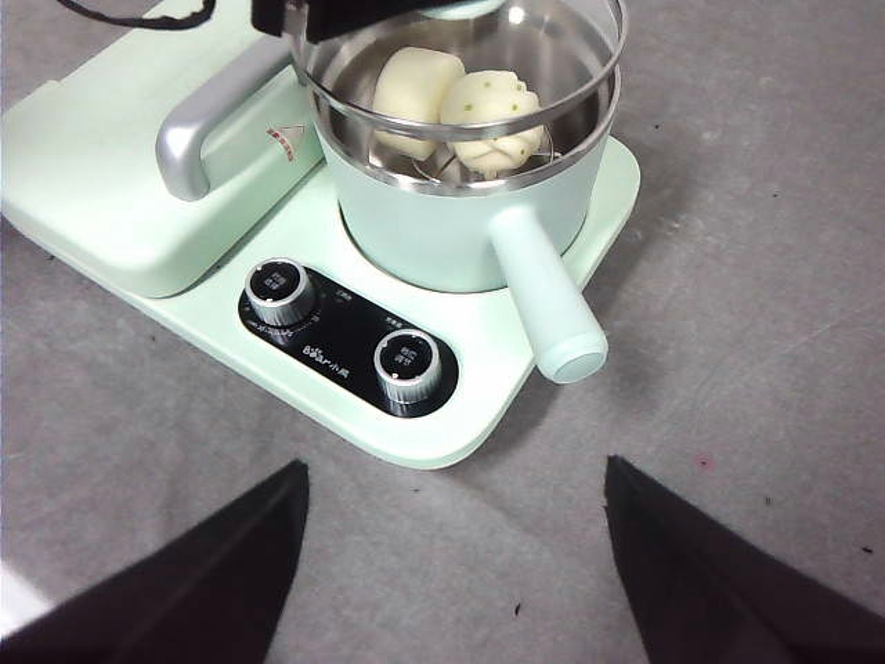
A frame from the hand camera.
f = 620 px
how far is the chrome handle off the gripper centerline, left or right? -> It comes to 13.8 centimeters to the left.
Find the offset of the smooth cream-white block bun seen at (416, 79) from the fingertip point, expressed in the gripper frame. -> Travel 2.0 centimeters to the left, 7.6 centimeters up and 25.6 centimeters forward.
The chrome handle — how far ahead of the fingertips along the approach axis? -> That'd be 23.5 centimeters.
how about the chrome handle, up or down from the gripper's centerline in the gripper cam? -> Nudge it up.
